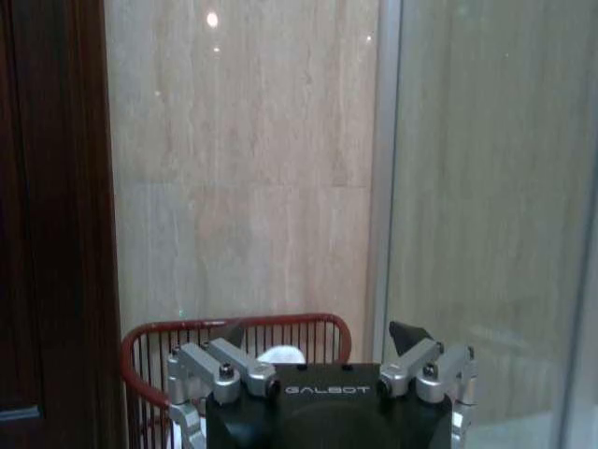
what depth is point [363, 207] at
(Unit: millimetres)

647 mm.

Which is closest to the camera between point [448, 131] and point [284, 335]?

Point [448, 131].

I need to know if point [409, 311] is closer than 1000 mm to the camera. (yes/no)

Yes.

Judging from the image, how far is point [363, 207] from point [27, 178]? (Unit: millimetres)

678 mm.

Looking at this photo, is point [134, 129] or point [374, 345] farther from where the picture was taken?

Point [374, 345].

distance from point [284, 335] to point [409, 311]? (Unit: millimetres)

249 mm.

